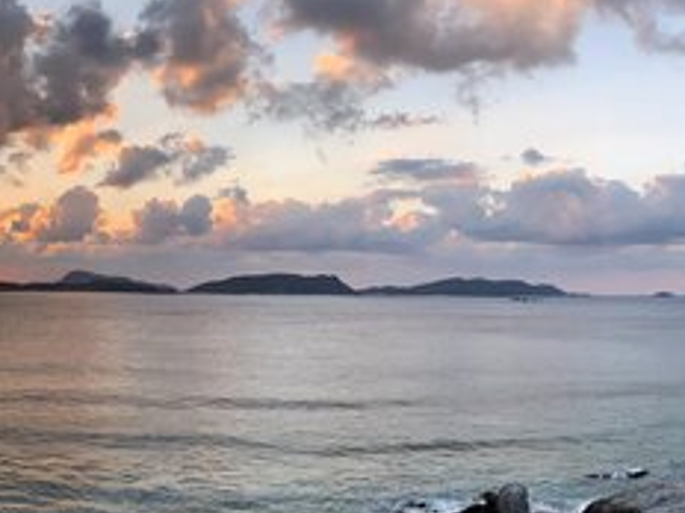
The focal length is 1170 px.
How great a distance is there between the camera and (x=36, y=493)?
3553 cm

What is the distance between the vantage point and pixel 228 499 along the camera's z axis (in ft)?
117

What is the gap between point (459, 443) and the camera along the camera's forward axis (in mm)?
49340

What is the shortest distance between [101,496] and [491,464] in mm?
15600

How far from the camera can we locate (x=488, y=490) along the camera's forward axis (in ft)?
127

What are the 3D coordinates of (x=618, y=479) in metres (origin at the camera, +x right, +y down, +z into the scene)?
(8.80, 7.53, 41.89)

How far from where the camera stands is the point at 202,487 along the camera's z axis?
3732 cm

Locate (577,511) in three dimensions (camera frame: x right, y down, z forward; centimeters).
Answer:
(635, 736, 3550)

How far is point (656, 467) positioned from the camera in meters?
45.1

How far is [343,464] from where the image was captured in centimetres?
4324

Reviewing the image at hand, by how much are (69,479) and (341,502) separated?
9212mm

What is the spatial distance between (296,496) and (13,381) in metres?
38.6

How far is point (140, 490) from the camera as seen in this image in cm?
3636

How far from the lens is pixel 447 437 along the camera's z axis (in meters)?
51.1

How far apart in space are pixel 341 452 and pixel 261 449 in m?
3.06

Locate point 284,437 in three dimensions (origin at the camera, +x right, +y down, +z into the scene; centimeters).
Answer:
(-275, 761, 4933)
